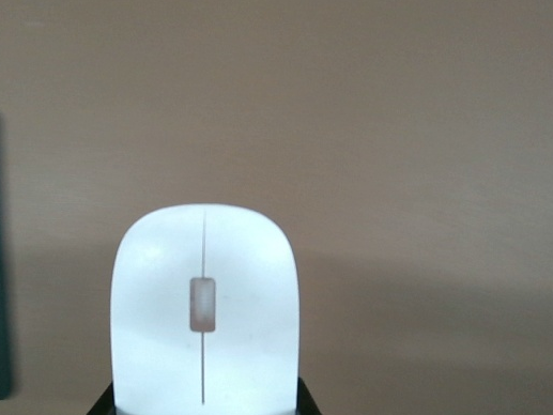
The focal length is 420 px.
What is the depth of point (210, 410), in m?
0.123
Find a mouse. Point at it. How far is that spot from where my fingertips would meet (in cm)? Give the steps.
Where the fingertips would meet: at (209, 411), depth ≈ 16.4 cm
Mouse: at (204, 282), depth ≈ 11.6 cm
Ahead = object depth − fingertip depth = 11.6 − 16.4 = -4.8 cm
Right of the fingertips ≈ 0.2 cm
Down from the fingertips ≈ -5.4 cm
Straight-line distance = √(ahead² + right² + down²) = √((-4.8)² + 0.2² + (-5.4)²) = 7.2 cm
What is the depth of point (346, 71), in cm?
27.4
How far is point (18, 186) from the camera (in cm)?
29.1
